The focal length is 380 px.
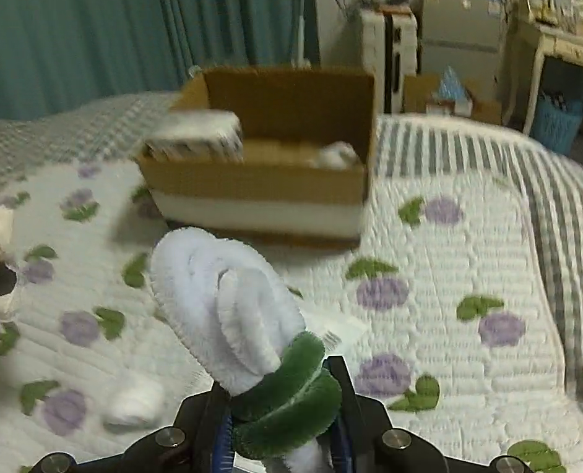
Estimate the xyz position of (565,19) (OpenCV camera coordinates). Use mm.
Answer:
(1429, -1174, 1364)

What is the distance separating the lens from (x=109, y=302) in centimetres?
34.7

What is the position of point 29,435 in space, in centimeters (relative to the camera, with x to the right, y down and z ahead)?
(-22.3, 16.4, 23.3)

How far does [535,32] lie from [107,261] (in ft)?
6.681

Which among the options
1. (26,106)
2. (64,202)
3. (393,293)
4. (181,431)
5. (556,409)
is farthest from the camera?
(26,106)

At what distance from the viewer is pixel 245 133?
512mm

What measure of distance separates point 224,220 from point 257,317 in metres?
0.295

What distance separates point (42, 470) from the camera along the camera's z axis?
0.054 metres

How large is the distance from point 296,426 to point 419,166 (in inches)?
16.89

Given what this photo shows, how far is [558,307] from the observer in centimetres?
29.1

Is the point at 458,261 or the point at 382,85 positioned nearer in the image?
the point at 458,261

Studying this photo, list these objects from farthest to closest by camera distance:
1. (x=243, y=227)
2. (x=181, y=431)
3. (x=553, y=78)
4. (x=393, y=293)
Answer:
(x=553, y=78) > (x=243, y=227) > (x=393, y=293) > (x=181, y=431)

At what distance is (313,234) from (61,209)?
1.103 ft

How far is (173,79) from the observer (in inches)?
87.23

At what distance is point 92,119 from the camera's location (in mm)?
633

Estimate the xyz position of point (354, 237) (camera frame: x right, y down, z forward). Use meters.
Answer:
(0.062, 0.001, 0.372)

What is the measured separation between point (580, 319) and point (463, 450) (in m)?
0.175

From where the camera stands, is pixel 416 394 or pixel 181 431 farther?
pixel 416 394

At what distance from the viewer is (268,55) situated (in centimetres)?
215.5

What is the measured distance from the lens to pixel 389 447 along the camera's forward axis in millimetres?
69

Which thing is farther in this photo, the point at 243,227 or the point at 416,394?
the point at 243,227

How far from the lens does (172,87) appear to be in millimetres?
2216

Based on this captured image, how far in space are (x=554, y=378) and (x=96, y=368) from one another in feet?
1.296
